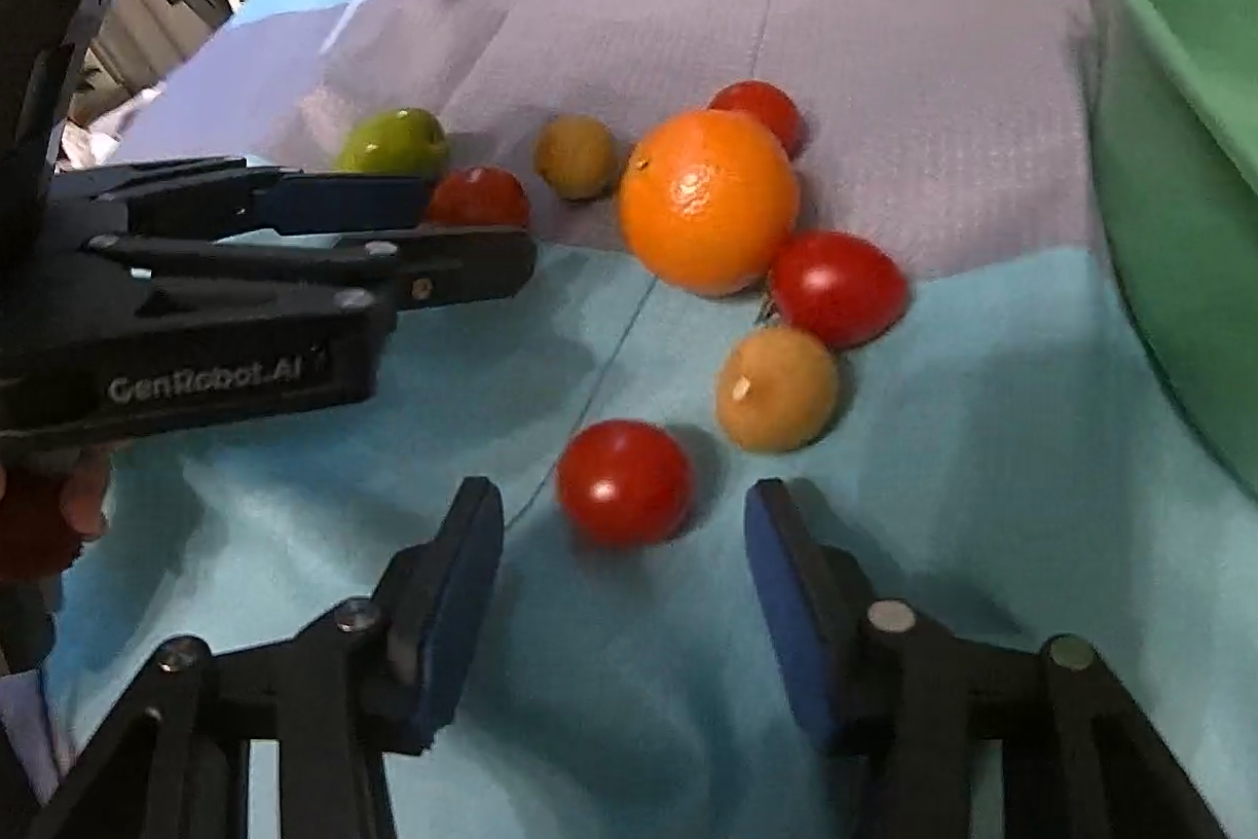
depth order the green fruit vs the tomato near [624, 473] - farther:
green fruit
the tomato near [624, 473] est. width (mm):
27
